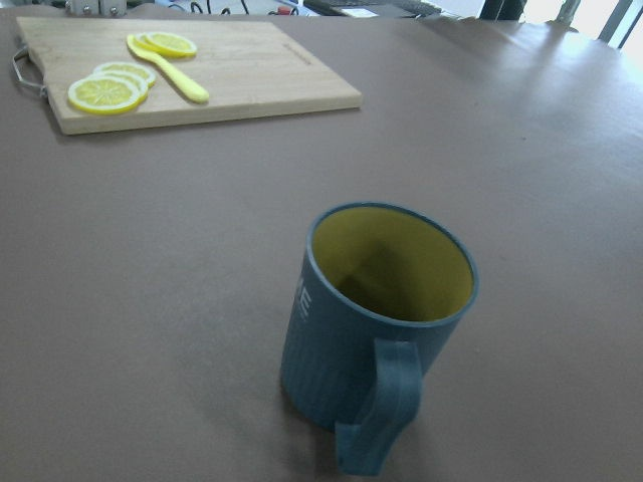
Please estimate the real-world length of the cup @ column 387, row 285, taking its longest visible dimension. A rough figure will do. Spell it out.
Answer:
one hundred twenty-one millimetres
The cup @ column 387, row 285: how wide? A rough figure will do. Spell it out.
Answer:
sixty-nine millimetres
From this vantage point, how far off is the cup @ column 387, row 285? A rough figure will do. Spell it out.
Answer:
two hundred sixty-seven millimetres
